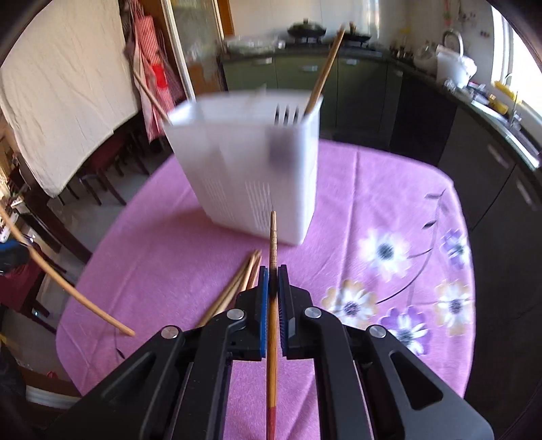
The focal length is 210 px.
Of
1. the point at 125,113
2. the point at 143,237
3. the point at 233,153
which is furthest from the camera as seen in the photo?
the point at 125,113

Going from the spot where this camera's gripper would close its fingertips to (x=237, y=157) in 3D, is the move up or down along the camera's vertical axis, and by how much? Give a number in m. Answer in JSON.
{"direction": "up", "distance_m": 0.089}

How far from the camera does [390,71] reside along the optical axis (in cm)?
106.2

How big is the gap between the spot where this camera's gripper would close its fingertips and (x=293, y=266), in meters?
0.101

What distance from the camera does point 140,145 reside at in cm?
167.8

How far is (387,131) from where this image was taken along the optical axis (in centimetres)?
142.9

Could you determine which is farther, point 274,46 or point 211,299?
point 274,46

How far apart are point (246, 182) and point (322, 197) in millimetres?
141

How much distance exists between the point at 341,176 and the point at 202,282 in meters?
0.253

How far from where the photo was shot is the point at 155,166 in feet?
5.835

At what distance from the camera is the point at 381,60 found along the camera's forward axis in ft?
3.318

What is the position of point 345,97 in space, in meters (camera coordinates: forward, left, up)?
(1.345, -0.600, 0.988)

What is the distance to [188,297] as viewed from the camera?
0.710ft

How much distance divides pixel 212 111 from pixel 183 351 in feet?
0.664

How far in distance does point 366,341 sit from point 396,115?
1689 mm

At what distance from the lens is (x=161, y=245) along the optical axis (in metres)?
0.269

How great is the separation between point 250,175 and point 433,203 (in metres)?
0.286

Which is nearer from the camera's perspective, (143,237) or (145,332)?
(145,332)

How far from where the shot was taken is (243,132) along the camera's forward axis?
13.7 centimetres

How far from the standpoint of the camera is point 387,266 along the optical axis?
20.8 cm

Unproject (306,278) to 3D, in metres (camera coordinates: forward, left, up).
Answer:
(0.216, -0.039, -0.059)

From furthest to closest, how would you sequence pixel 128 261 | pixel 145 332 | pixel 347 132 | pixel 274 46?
1. pixel 347 132
2. pixel 274 46
3. pixel 128 261
4. pixel 145 332

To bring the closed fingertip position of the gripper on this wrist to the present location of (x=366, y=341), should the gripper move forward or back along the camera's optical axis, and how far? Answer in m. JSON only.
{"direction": "back", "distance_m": 0.065}

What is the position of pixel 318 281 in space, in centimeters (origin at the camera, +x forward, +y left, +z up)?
(21.2, -5.3, -6.2)

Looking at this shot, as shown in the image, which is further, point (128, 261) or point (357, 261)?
point (128, 261)

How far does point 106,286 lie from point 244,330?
28.7 cm

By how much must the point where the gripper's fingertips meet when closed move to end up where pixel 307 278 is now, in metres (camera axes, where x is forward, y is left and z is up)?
(0.087, -0.039, -0.022)
